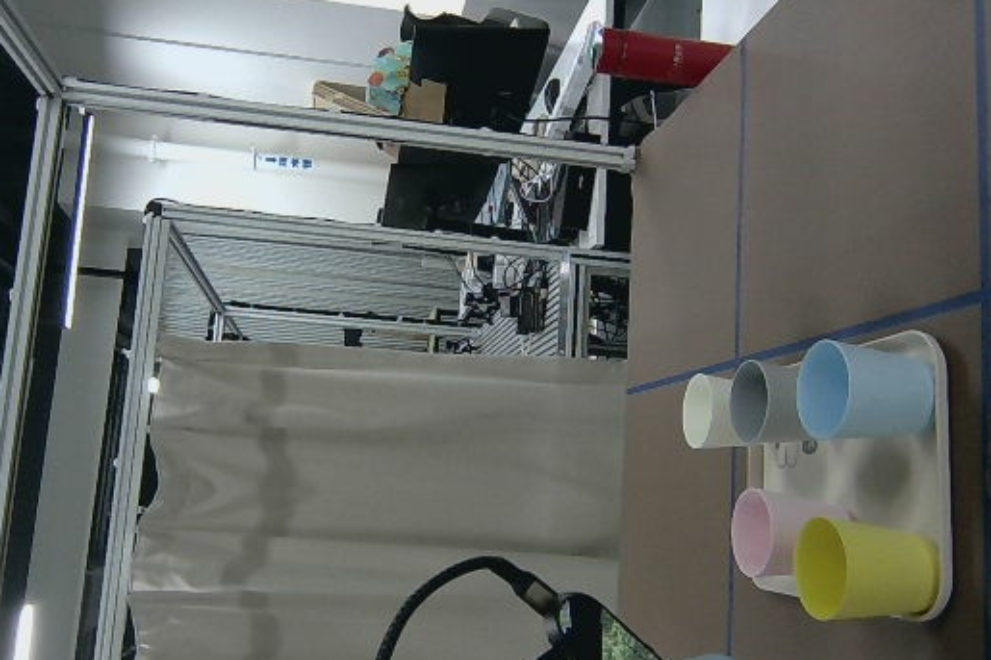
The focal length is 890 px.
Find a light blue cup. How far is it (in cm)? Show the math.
Location: (857, 391)
Edge pixels: (865, 349), (865, 435)
Size in the image = 435 − 349 = 86 px
Physical size ≈ 6.4 cm
Depth = focal length × physical size ÷ size in the image = 890 × 6.4 ÷ 86 = 66.2 cm
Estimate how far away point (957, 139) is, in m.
0.675
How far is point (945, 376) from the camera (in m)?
0.659
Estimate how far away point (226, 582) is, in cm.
184.3
